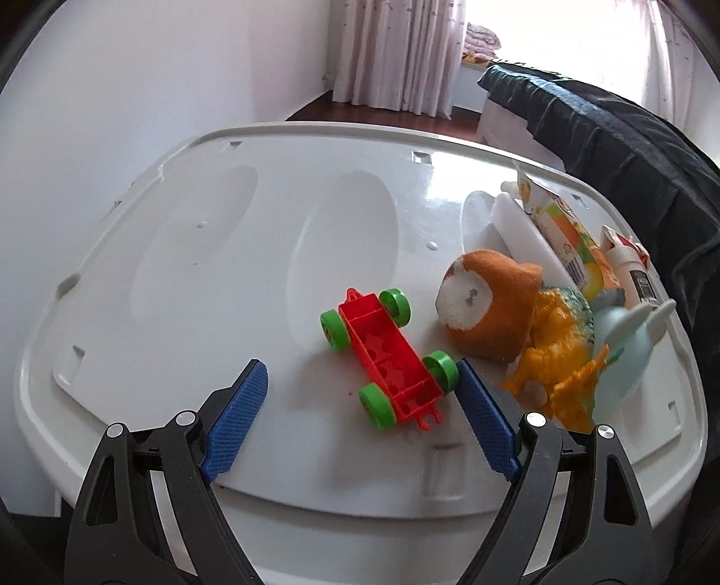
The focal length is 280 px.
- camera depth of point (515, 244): 0.174m
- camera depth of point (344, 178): 0.230m
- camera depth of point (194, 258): 0.161m
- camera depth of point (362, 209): 0.203m
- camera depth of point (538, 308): 0.108m
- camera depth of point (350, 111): 1.488m
